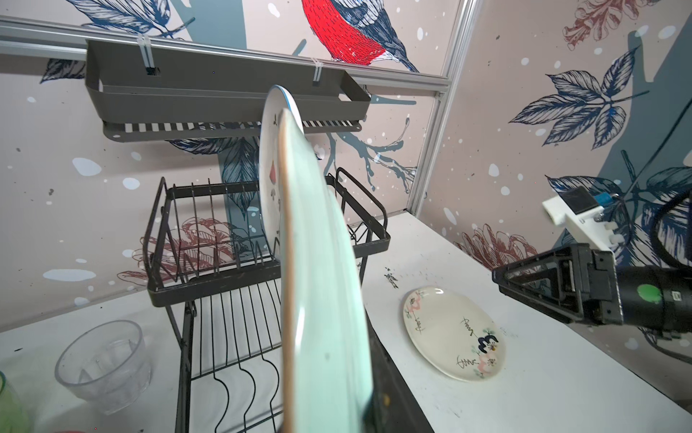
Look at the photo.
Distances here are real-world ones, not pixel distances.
Going straight from the spot at (594, 63) to the spot at (423, 313) covers 58.0 centimetres.
Depth comparison of the spot at (550, 178) and the spot at (594, 63): the farther is the spot at (550, 178).
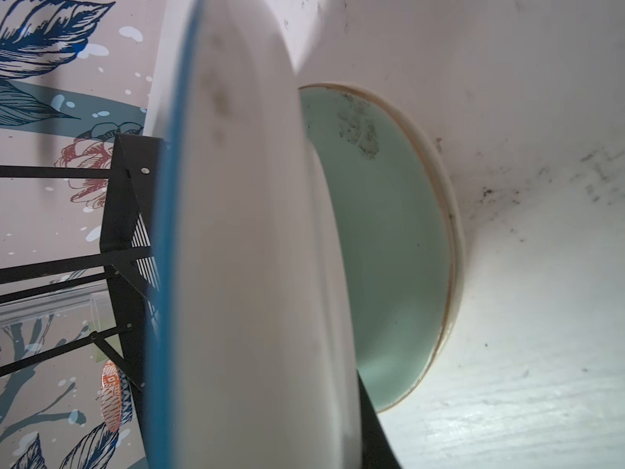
Going straight from the spot at (20, 246) to the spot at (611, 402) covers 91.8 centimetres.
Depth comparison of the spot at (572, 321) and the spot at (81, 377): the farther is the spot at (81, 377).
